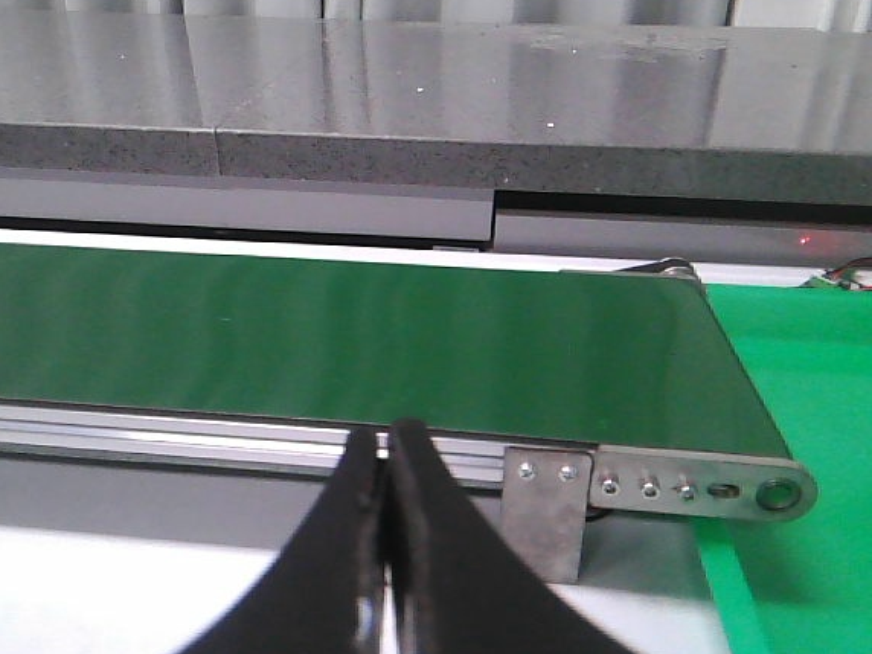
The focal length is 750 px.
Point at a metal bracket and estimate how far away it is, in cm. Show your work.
Location: (545, 480)
Edge pixels: (501, 512), (585, 518)
Size in pixels = sqrt((585 - 501)^2 + (518 - 512)^2) = 84 px
Actual size: about 3.3 cm
Distance = focal length * actual size / size in pixels = 750 * 3.3 / 84 = 29.5 cm
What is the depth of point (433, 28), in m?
1.10
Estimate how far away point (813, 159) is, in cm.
55.1
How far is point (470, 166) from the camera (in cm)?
58.6
